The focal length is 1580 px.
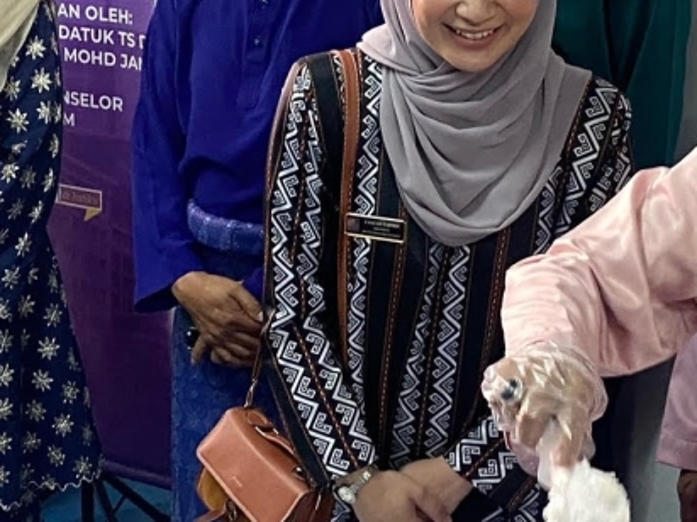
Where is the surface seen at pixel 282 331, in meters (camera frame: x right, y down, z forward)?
(-0.08, 0.09, 2.06)

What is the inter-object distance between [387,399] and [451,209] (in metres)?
0.27

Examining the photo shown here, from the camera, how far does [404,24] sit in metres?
2.19

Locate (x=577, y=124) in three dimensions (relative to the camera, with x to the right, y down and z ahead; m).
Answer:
(0.31, -0.19, 2.17)

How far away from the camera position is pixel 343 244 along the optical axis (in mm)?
2099

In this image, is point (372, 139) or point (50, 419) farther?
point (50, 419)

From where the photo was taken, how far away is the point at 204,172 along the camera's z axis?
106 inches

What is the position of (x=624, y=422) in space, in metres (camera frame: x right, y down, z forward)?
(0.45, 0.27, 2.57)

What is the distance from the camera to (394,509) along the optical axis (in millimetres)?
1857

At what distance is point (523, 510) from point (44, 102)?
140cm

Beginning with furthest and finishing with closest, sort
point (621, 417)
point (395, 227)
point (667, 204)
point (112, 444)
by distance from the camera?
1. point (112, 444)
2. point (621, 417)
3. point (395, 227)
4. point (667, 204)

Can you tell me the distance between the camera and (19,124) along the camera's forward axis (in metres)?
2.99

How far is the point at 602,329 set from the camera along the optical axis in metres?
1.56

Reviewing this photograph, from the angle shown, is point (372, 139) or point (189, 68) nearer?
point (372, 139)

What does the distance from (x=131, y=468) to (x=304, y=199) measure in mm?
2154

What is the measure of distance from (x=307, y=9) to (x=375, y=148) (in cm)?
62

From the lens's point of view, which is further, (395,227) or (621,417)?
(621,417)

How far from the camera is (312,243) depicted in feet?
6.86

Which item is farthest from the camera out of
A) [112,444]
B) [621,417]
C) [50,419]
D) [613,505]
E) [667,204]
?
[112,444]

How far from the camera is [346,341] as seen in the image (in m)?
2.10

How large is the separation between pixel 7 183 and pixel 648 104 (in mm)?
1186

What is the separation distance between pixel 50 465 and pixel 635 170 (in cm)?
138

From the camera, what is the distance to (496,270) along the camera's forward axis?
2.10 metres
